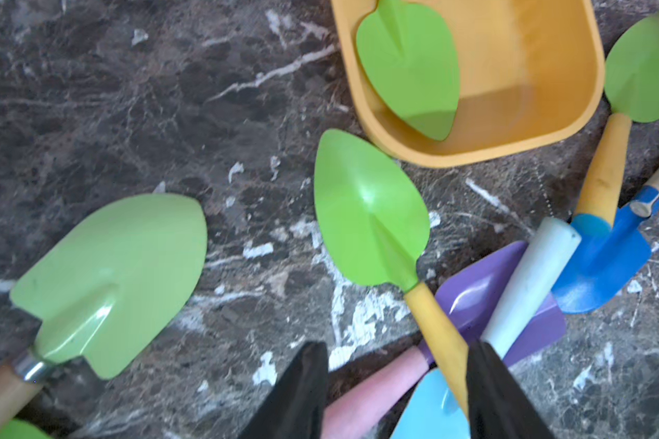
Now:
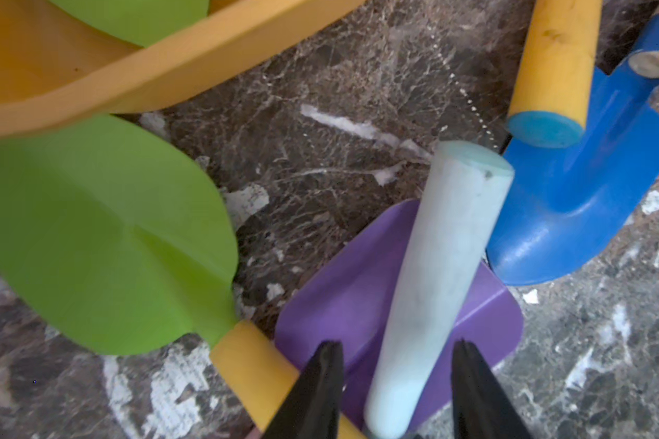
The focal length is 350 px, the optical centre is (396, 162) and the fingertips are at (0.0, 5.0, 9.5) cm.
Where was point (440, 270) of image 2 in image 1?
[540, 275]
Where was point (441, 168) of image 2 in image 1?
[550, 226]
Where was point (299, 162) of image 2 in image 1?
[459, 207]
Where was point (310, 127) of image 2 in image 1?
[468, 190]
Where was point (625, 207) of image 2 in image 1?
[618, 284]
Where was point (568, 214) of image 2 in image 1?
[590, 277]
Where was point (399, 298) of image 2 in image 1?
[511, 289]
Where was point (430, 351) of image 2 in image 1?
[522, 322]
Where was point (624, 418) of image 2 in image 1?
[603, 419]
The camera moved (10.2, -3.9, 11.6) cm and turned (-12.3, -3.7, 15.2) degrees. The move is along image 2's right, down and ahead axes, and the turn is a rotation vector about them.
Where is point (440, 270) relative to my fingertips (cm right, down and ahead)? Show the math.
In image 1: (540, 275)
Lens distortion: small
With the camera's turn undone = (540, 275) rotated by (12.3, 3.7, -15.2) degrees = (577, 155)
Disparity in x = 577 − 440 = 137 px
Pixels from centre = 577 − 396 = 181 px
Depth = (focal length × move right − pixels from centre × move ahead) / disparity = (350 × 10.2 − 181 × 11.6) / 137 = (3570 − 2099.6) / 137 = 1470.4 / 137 = 10.7 cm
Right of the camera ≈ 1.4 cm
Down from the camera ≈ 3.1 cm
From the fingertips = (right, down, depth) − fingertips = (1.4, 3.1, 10.7) − (0.0, 5.0, 9.5) = (1.4, -1.9, 1.2) cm
Would closing now pinch that exact spot? no
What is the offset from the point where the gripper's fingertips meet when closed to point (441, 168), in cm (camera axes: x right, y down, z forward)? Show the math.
In image 1: (550, 226)
Lens distortion: small
With the camera's turn undone = (550, 226) rotated by (12.3, 3.7, -15.2) degrees = (579, 105)
Disparity in x = 579 − 441 = 138 px
Pixels from centre = 579 − 396 = 183 px
Depth = (focal length × move right − pixels from centre × move ahead) / disparity = (350 × 10.2 − 183 × 11.6) / 138 = (3570 − 2122.8) / 138 = 1447.2 / 138 = 10.5 cm
Right of the camera = (x − centre x) × depth / focal length = (441 − 396) × 10.5 / 350 = 1.4 cm
Down from the camera = (y − centre y) × depth / focal length = (168 − 162) × 10.5 / 350 = 0.2 cm
From the fingertips = (right, down, depth) − fingertips = (1.4, 0.2, 10.5) − (0.0, 5.0, 9.5) = (1.4, -4.8, 1.0) cm
Would closing now pinch that exact spot? no
